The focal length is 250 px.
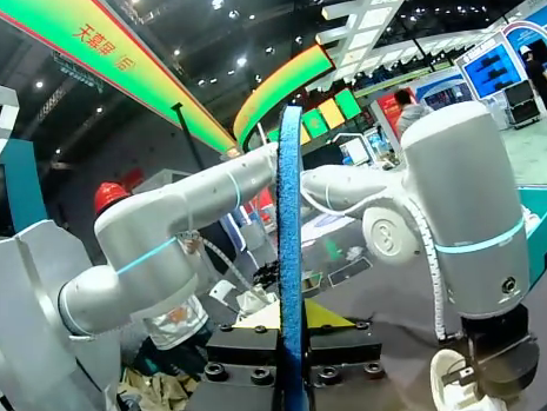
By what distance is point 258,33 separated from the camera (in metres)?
5.58

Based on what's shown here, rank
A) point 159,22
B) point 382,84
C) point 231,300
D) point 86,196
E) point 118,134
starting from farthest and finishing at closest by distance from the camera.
point 382,84 → point 118,134 → point 86,196 → point 159,22 → point 231,300

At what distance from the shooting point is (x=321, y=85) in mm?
7755

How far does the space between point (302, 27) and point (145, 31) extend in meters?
4.24

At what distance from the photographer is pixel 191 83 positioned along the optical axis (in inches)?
254.77

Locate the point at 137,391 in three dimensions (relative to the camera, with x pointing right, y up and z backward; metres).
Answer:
(-0.888, -1.143, -1.057)

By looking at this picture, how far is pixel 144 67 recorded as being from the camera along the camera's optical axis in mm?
4792

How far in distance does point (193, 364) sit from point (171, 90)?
664.7cm

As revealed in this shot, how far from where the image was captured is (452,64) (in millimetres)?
6557

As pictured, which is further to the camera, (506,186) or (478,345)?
(478,345)

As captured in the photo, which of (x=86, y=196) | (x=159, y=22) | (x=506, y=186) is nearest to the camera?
(x=506, y=186)

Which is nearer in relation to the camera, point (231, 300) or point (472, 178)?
point (472, 178)

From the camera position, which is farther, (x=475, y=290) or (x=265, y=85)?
(x=265, y=85)

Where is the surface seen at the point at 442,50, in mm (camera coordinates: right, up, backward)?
(6287, 6051, -6480)

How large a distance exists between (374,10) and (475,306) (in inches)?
316.84

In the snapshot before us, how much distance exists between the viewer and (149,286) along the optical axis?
0.32 m

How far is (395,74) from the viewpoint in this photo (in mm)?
7523

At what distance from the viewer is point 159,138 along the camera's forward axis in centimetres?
713.8

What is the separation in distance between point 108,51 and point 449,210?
21.222ft

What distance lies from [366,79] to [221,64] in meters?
5.15

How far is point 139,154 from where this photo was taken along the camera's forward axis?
22.336ft

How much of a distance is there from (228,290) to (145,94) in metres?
5.89

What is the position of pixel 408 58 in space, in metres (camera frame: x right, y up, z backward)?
(4.924, 5.592, -7.135)
